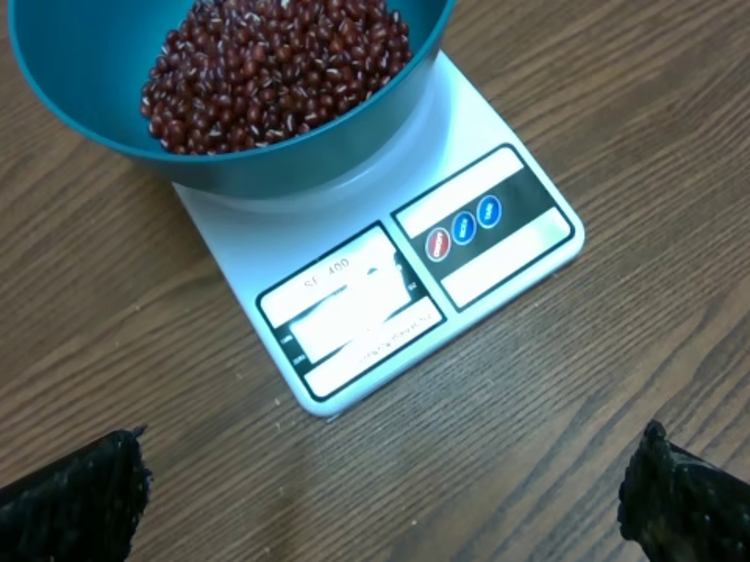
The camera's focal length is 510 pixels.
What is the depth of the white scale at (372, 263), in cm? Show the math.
Actual size ≈ 15.1 cm
Opposite edges: (244, 307), (520, 142)
Size in pixels = √((520 - 244)² + (307 - 142)²) = 322 px
Depth = focal length × actual size / size in pixels = 510 × 15.1 / 322 = 23.9 cm
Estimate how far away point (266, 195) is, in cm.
19.8
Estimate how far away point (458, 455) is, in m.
0.222
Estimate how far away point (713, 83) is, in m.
0.272
